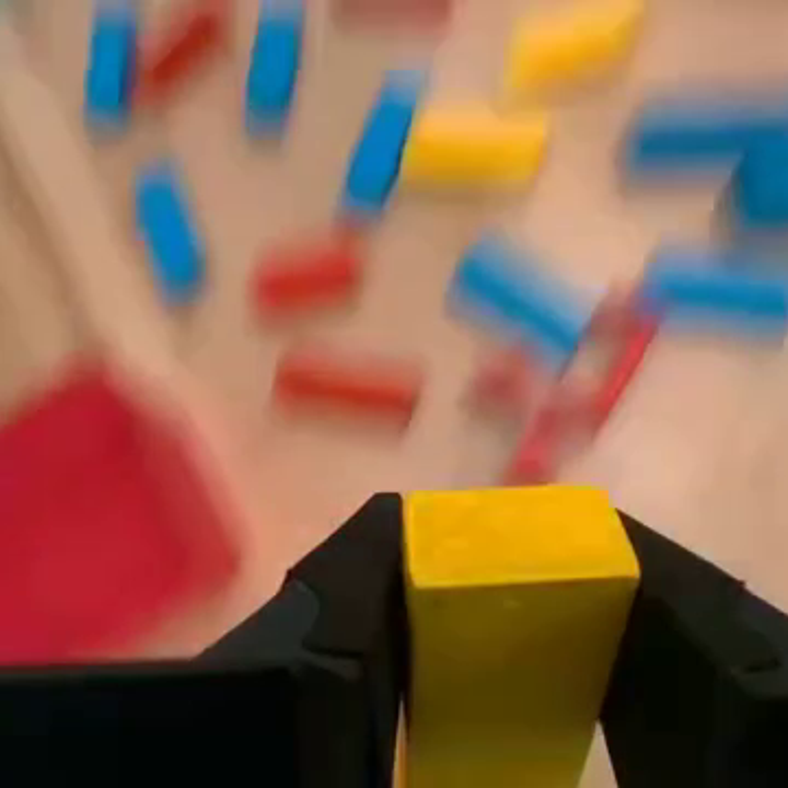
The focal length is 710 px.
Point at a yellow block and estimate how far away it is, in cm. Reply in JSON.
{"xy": [515, 589], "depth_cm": 7.3}
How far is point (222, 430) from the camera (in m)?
0.396
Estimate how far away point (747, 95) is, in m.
0.381
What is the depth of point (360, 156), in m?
0.401
